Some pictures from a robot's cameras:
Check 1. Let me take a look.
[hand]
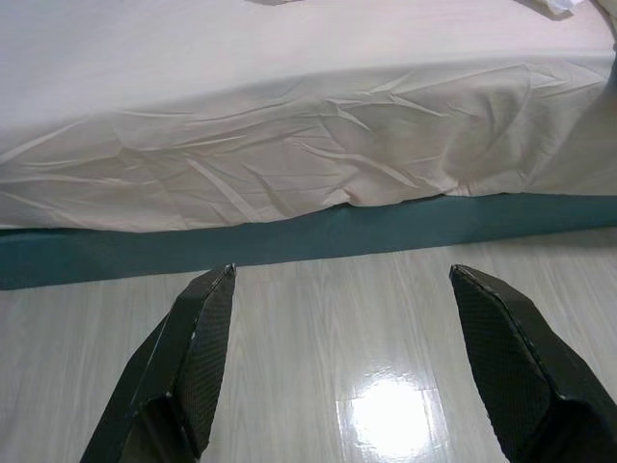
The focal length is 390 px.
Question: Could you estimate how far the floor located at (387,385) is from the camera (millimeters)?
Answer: 714 mm

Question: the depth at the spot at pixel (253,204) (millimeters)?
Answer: 589 mm

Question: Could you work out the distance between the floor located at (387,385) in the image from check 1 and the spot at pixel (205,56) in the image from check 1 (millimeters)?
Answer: 609 mm

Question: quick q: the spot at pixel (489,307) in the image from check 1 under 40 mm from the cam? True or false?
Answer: False

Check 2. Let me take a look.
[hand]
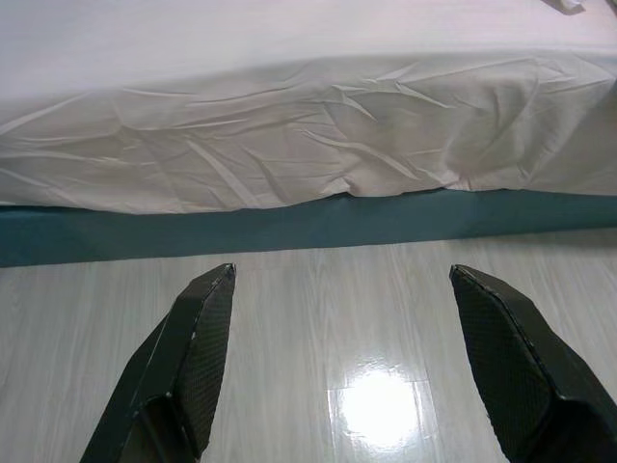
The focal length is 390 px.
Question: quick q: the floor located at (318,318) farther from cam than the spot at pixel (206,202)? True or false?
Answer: True

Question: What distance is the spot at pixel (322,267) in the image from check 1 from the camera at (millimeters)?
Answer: 826 mm

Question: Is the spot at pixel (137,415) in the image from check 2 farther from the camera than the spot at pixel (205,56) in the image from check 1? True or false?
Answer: False

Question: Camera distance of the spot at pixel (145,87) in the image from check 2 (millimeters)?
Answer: 452 mm

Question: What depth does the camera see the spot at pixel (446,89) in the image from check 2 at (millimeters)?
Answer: 468 mm

